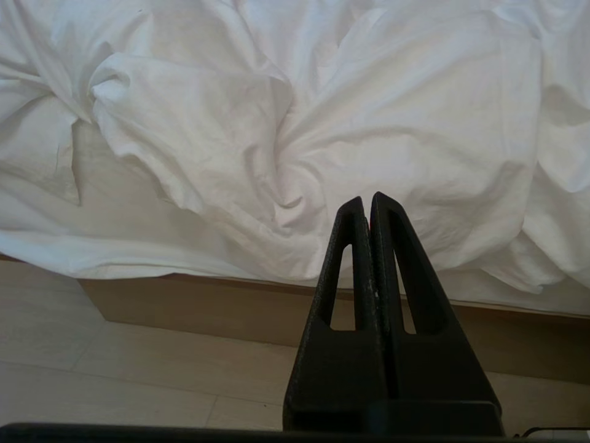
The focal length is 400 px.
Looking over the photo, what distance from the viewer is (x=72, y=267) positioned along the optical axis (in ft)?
2.262

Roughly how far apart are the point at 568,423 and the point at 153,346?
2.825ft

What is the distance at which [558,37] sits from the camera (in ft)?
1.309

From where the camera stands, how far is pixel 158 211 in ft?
2.026

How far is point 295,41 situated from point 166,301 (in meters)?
0.572

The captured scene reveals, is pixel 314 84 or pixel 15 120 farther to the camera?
pixel 15 120

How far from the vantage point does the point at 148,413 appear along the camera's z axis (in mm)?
835

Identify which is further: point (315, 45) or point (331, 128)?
point (315, 45)

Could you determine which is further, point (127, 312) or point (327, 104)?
point (127, 312)

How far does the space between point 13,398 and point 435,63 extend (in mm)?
1036

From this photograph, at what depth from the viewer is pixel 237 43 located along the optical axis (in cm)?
48.0

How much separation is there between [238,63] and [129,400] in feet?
2.423

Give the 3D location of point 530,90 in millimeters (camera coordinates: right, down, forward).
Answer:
(236, -132, 381)

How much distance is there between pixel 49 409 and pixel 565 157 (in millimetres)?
1023

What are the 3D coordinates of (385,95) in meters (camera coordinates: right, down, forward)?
(0.090, -0.124, 0.390)

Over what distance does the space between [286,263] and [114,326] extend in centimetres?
76.8

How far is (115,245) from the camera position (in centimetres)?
68.1

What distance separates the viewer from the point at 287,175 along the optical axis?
369mm

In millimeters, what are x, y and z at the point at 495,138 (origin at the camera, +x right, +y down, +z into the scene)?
(193, -81, 371)

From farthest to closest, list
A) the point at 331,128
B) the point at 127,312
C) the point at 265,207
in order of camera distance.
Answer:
1. the point at 127,312
2. the point at 331,128
3. the point at 265,207

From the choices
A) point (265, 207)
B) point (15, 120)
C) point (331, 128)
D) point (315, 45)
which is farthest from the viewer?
point (15, 120)

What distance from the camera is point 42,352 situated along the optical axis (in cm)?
95.6

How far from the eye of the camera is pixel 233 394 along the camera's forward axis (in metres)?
0.835
